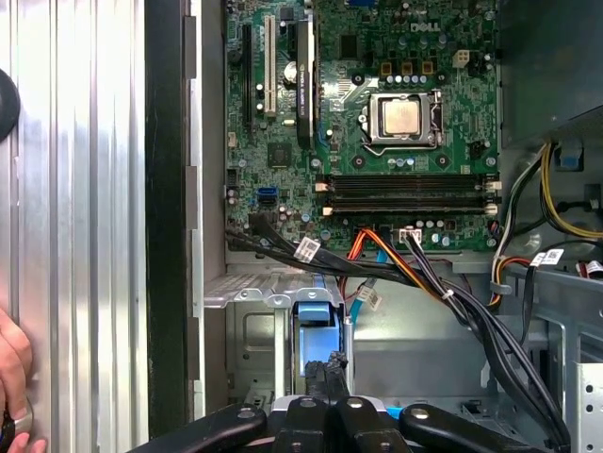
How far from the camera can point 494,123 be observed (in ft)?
1.09

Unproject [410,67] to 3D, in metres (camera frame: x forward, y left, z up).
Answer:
(0.326, -0.096, 0.144)

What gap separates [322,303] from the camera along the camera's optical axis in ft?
0.65

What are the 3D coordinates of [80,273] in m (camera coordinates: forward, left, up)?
(0.359, 0.215, -0.041)

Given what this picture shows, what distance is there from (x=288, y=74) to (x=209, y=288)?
7.83 inches

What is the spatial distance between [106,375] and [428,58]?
42.4 centimetres

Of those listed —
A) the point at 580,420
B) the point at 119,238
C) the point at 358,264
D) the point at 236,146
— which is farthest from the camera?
the point at 119,238

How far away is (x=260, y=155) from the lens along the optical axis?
1.101 feet

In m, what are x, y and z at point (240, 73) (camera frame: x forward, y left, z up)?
(0.335, 0.055, 0.142)

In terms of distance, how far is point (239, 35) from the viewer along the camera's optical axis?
33.5cm

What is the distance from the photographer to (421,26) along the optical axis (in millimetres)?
332

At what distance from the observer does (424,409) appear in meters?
0.11

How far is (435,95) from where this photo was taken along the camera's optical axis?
0.33 metres

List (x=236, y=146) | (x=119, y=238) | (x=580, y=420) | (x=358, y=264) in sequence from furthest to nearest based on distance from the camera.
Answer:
(x=119, y=238) → (x=236, y=146) → (x=358, y=264) → (x=580, y=420)

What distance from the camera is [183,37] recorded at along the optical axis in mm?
182

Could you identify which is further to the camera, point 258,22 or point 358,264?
point 258,22

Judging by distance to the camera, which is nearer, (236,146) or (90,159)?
(236,146)

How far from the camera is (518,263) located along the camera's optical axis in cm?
30.5

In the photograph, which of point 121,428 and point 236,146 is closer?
point 236,146

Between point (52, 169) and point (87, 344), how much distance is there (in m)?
0.17

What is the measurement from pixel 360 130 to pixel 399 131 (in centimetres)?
3.5

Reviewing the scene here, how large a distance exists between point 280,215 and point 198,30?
0.17 metres

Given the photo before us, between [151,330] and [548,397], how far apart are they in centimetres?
23.9
